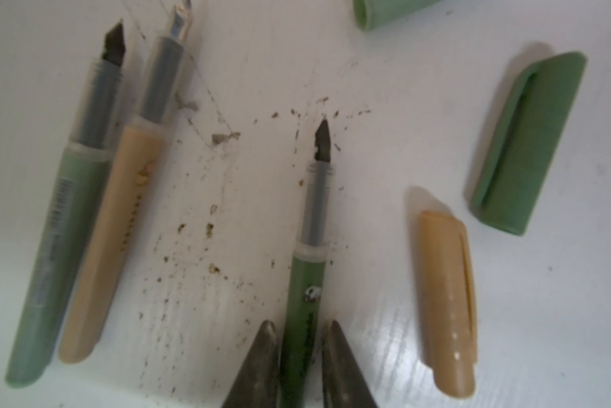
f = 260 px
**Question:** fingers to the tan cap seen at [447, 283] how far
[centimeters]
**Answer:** Distance is 5 centimeters.

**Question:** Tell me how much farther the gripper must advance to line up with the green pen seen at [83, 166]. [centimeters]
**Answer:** Around 2 centimeters forward.

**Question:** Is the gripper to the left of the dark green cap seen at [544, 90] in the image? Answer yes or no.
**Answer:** Yes

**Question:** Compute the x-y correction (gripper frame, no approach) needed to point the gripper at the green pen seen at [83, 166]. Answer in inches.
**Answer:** The alignment correction needed for the green pen seen at [83, 166] in the gripper's frame is 3 inches to the left and 2 inches up.

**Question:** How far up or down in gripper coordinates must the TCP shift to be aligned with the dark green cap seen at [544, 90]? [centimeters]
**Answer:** The up/down offset of the dark green cap seen at [544, 90] from the tool axis, in the gripper's frame, is 8 centimeters up.

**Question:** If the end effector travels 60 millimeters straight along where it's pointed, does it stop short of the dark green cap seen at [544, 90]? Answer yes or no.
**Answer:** No

